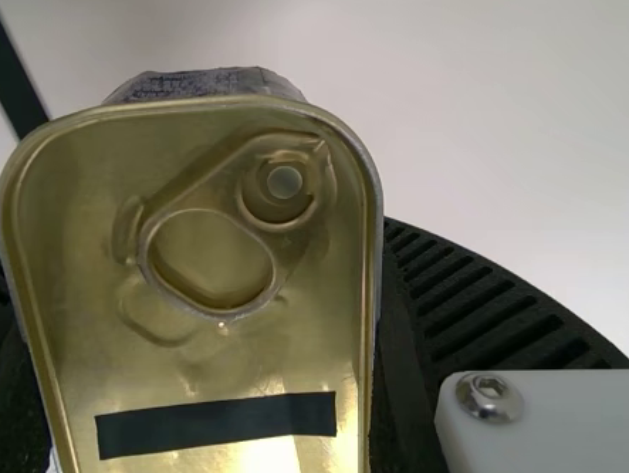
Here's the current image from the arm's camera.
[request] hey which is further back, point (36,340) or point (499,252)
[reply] Point (499,252).
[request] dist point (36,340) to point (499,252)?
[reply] Approx. 23.2 cm.
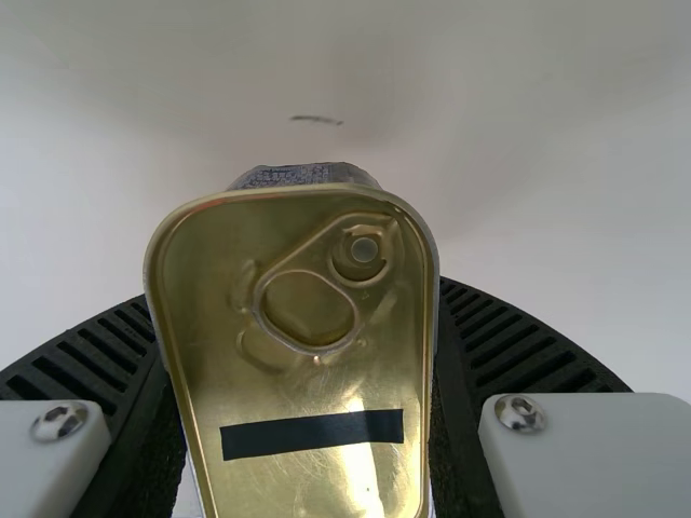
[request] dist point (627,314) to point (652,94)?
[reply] Approx. 10.5 cm.
